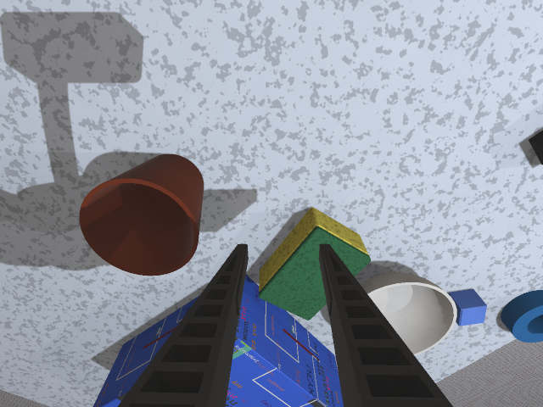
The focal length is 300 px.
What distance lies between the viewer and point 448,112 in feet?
0.762

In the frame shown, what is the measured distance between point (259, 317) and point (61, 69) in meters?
0.259

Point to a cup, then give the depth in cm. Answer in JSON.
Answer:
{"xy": [146, 216], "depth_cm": 24.7}

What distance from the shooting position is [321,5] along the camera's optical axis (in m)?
0.199

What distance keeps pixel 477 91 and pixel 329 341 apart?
0.983 ft

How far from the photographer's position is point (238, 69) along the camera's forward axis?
0.711ft

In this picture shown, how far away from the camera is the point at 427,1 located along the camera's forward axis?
19.8cm

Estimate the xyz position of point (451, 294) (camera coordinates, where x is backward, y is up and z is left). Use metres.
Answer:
(-0.319, -0.098, -0.194)

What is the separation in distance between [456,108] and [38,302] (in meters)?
0.452

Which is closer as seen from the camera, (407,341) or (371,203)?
(371,203)

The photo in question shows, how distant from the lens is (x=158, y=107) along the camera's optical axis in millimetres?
229

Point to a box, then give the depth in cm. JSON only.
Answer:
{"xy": [259, 363], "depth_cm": 25.6}

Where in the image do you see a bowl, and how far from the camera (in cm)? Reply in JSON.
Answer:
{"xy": [413, 308], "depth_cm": 32.3}

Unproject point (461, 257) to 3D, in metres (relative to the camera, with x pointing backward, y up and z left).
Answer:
(-0.301, -0.055, -0.192)

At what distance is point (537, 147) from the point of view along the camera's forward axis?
239mm

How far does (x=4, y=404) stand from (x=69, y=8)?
84.20 inches

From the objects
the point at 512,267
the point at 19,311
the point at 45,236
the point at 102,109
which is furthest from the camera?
the point at 19,311

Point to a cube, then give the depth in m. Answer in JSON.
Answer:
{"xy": [468, 307], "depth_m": 0.302}

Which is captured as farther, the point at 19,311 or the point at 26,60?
the point at 19,311

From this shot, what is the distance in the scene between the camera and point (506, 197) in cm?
26.8

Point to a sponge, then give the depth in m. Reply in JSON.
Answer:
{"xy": [300, 265], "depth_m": 0.256}

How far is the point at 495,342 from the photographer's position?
14.37 inches
